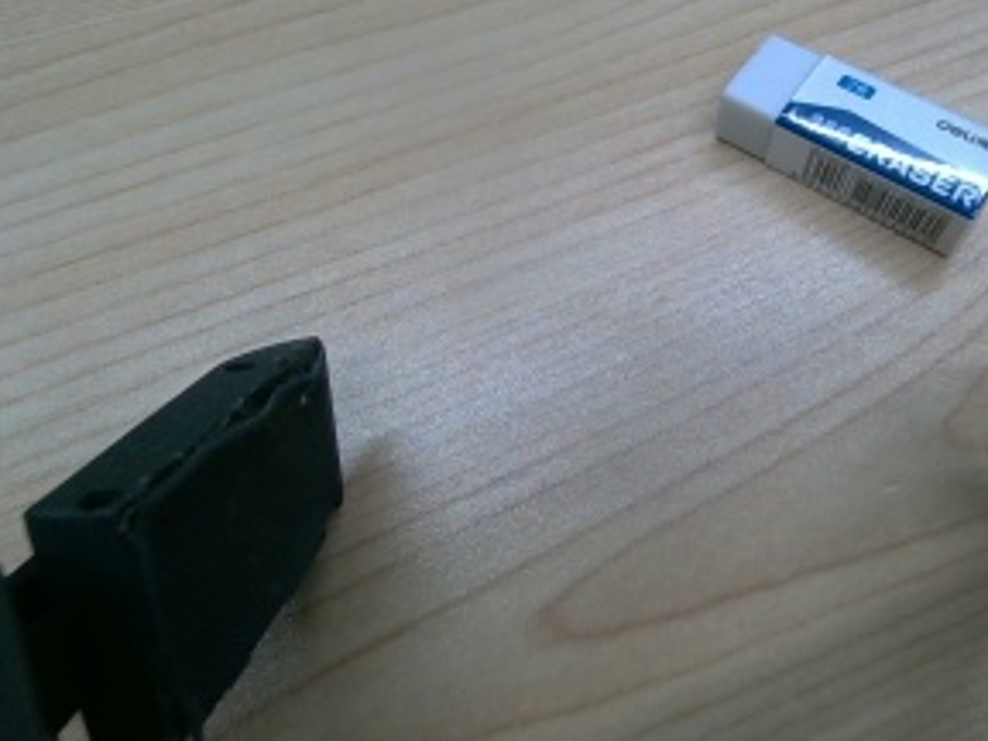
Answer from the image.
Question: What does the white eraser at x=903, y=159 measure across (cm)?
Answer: Approximately 2.0 cm.

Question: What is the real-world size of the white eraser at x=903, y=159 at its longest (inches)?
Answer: Approximately 1.7 in.

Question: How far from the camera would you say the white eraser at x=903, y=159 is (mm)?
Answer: Approximately 111 mm.

